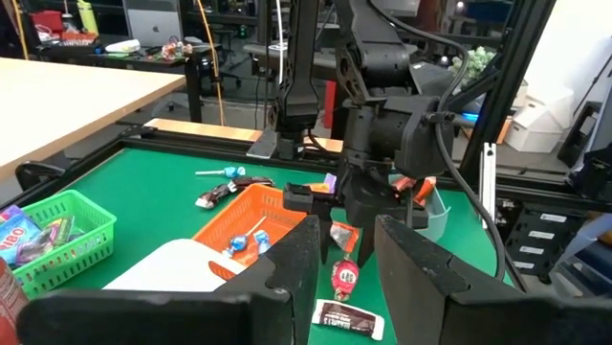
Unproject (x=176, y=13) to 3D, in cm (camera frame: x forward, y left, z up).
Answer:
(202.6, 87.3, 106.4)

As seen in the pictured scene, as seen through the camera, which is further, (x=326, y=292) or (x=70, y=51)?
(x=70, y=51)

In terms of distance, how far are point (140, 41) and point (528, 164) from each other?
3191mm

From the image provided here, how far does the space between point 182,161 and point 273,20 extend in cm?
65.0

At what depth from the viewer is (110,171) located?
586 millimetres

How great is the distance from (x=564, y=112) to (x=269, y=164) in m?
3.193

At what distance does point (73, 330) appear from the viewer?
38 mm

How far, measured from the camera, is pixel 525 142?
284.2 cm

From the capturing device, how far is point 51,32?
1969mm

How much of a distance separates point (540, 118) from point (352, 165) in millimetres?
3166

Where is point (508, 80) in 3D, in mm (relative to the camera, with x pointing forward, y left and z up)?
(496, -323, 153)

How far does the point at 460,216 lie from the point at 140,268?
1.629 feet

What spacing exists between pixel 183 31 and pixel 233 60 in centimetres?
141.8

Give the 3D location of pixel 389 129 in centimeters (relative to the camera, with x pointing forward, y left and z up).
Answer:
(30.7, -8.0, 4.5)

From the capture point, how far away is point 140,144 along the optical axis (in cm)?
66.3

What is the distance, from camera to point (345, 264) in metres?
0.402

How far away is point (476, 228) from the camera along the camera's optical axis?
518 mm

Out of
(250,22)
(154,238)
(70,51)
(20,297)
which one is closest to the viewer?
(20,297)

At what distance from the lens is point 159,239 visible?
17.33 inches

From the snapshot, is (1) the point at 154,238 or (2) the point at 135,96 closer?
(1) the point at 154,238

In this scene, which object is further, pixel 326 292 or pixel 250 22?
pixel 250 22

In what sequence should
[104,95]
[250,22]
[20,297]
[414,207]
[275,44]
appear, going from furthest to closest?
[250,22], [275,44], [104,95], [414,207], [20,297]

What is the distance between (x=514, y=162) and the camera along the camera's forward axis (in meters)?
2.659
